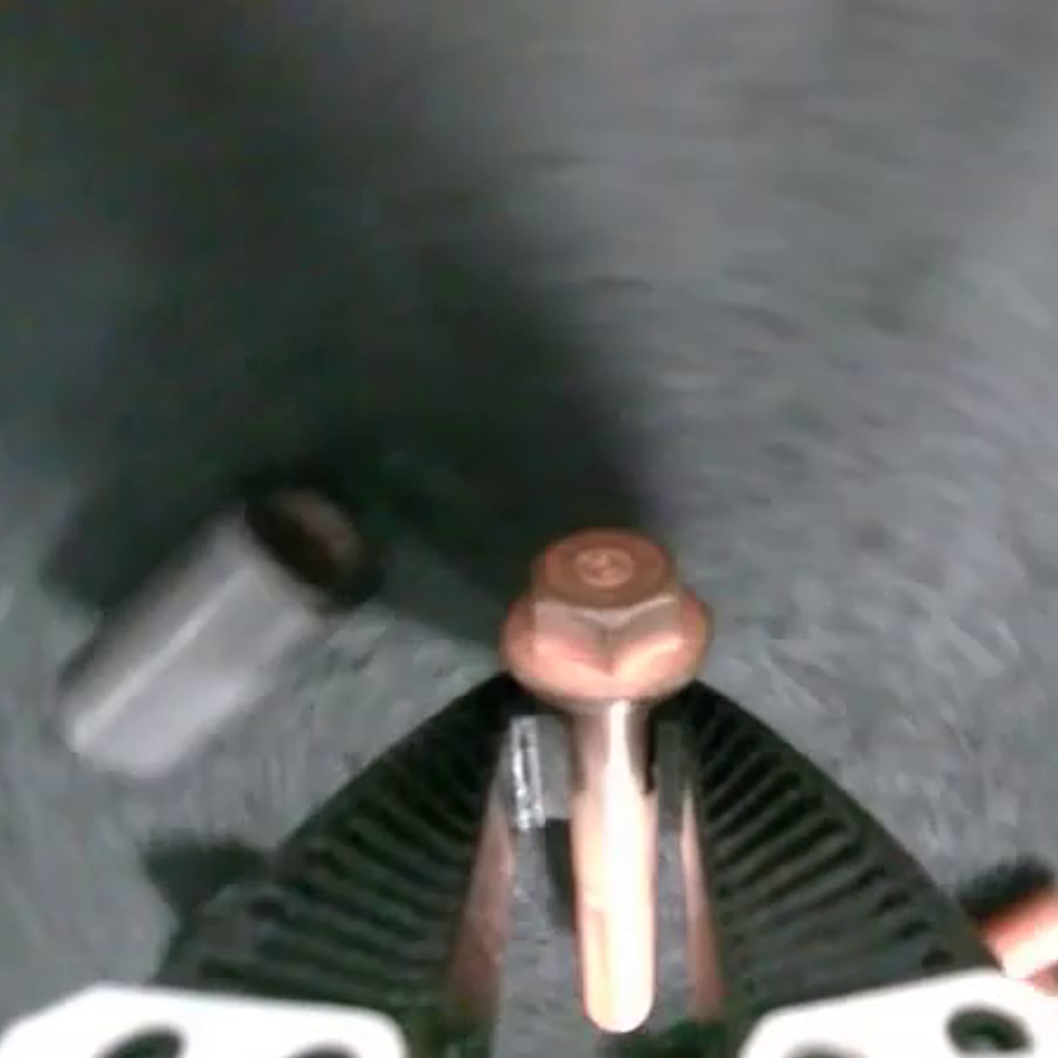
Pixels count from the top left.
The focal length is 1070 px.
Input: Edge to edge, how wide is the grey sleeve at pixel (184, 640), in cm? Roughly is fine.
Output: My estimate is 2 cm.
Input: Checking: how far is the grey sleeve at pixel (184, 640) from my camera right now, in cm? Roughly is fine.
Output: Looks like 12 cm.
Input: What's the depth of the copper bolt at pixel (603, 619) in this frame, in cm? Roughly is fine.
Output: Depth: 11 cm.
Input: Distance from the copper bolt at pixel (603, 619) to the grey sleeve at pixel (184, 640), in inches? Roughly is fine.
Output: Around 2 in, point to point.
